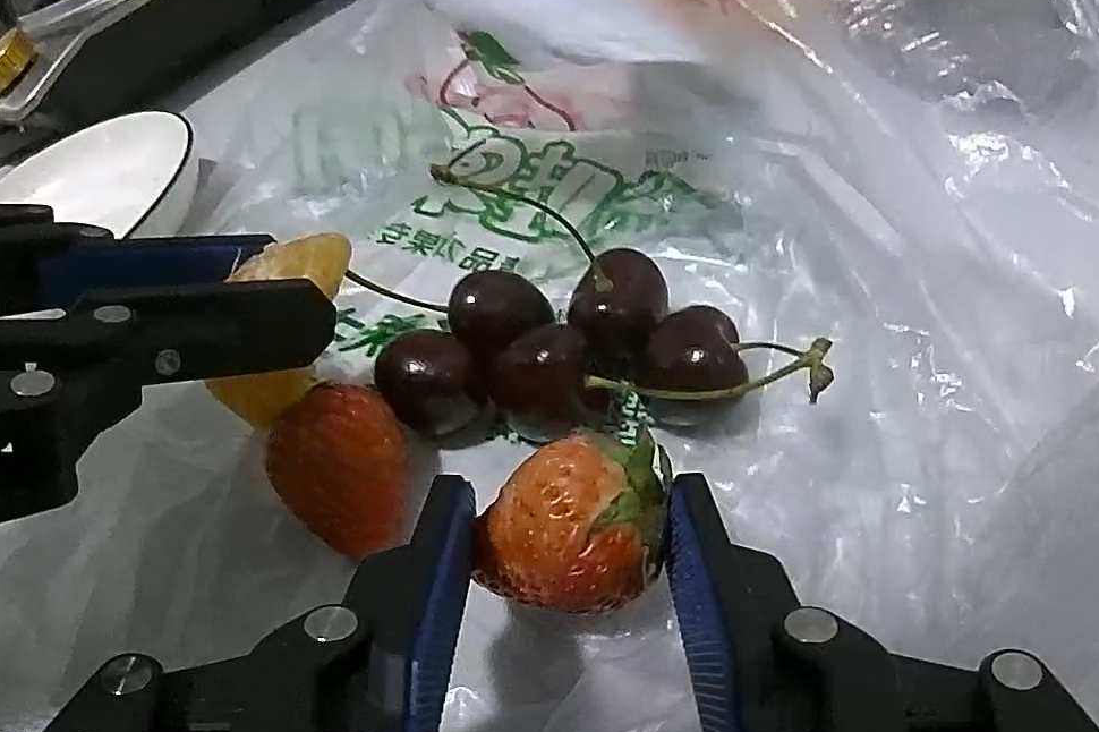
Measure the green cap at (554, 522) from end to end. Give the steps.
True size ≈ 3.0 cm
Edge pixels: (484, 522), (664, 522)
Size in pixels = 664 - 484 = 180 px
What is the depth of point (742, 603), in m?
0.08
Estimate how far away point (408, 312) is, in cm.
21.2
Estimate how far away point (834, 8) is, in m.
0.14
